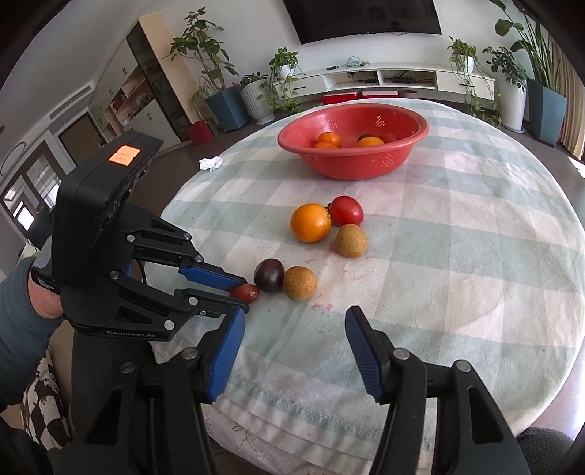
With x increasing toward the image's left edge, which of the white tissue or the red tomato at pixel x=346, y=210 has the smaller x?
[A] the red tomato
[B] the white tissue
-> [A]
In the camera image, is it false that the white tissue isn't on the red tomato at pixel x=346, y=210's left?
[A] yes
[B] no
-> [A]
Subtracting the camera distance of the white tissue from that of the red tomato at pixel x=346, y=210, is the result positive or negative?
[A] positive
[B] negative
-> [B]
Rebuilding this photo as paper cutout layers, should the white tissue be placed in front of the brown round fruit at pixel x=299, y=279?
[A] yes
[B] no
-> [B]
